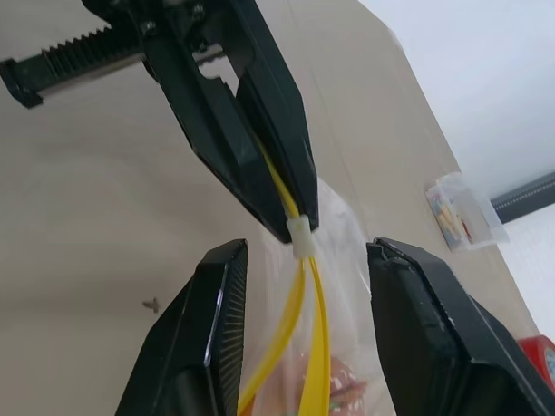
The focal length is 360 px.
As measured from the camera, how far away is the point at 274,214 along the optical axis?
106mm

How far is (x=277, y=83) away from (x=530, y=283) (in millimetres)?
804

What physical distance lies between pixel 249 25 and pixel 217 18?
14mm

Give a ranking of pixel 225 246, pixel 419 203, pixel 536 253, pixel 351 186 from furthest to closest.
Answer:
pixel 536 253 > pixel 419 203 > pixel 351 186 > pixel 225 246

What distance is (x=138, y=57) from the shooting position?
0.414 feet

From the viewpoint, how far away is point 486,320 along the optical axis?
6.0 centimetres

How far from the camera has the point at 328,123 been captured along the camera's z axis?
0.367 meters

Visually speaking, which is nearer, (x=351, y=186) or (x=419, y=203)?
(x=351, y=186)

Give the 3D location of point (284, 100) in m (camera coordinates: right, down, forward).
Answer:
(0.002, -0.032, 0.105)

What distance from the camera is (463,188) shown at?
19.32 inches

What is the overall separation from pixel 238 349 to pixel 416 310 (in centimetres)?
3.9

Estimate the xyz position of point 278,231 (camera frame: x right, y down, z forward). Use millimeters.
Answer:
(0, 7, 109)

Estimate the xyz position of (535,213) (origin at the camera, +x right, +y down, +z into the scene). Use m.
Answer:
(0.531, 0.011, 0.726)

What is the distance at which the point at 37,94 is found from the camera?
11.9cm

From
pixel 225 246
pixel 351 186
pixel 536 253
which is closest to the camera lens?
pixel 225 246

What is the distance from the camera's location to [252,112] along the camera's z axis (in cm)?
10.8

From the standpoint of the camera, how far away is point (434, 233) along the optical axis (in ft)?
1.405

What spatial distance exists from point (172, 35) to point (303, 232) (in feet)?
0.236

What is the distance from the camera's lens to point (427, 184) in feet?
1.596

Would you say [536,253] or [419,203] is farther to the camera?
[536,253]

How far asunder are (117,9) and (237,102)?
2.08 inches

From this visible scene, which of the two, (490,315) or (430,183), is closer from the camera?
(490,315)
